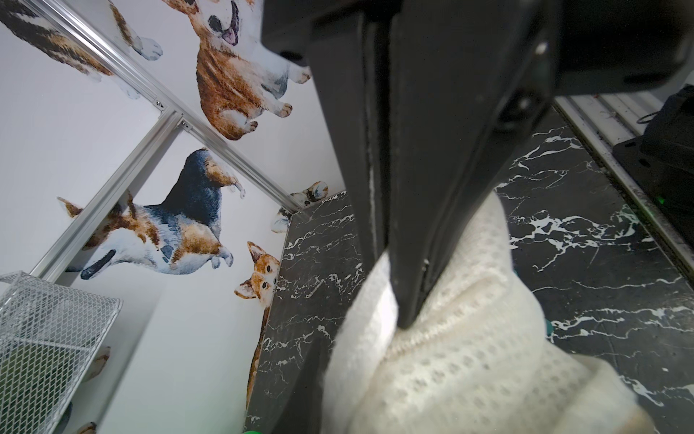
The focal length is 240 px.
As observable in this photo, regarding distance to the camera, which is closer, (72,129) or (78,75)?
(72,129)

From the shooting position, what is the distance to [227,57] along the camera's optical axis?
0.525 metres

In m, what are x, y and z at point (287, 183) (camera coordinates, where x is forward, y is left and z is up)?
(0.807, 0.172, 0.088)

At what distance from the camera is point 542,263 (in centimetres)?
35.6

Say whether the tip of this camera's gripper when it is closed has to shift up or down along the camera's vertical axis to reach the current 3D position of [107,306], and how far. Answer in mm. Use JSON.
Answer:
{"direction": "down", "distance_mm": 70}

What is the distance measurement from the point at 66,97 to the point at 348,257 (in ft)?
2.069

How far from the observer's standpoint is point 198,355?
513mm

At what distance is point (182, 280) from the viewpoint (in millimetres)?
532

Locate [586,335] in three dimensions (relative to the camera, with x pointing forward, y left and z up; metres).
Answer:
(0.294, -0.300, -0.140)

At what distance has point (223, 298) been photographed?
594 mm

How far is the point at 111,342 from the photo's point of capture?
0.414 meters

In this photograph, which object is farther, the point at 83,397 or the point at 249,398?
the point at 249,398

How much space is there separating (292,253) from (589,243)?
0.632 meters

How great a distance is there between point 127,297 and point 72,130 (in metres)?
0.308

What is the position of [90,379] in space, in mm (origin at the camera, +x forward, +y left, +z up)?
(382, 392, -247)

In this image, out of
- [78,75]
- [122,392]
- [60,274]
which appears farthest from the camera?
[78,75]

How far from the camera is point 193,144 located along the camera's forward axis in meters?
0.646

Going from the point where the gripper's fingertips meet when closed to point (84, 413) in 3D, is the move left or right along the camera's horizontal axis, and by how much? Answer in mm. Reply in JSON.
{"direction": "left", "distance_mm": 386}

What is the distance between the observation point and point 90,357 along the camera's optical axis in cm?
30.2

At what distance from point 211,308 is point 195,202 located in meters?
0.243

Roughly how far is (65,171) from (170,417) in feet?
1.496

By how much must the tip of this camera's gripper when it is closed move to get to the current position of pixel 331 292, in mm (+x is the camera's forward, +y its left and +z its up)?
(464, 17, -124)

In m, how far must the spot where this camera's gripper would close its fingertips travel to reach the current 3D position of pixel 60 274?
0.501

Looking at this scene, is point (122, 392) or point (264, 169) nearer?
point (122, 392)

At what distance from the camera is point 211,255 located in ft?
1.968

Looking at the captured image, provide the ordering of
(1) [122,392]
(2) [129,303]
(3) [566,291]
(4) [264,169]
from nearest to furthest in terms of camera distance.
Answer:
(3) [566,291] → (1) [122,392] → (2) [129,303] → (4) [264,169]

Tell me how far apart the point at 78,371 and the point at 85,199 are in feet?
0.939
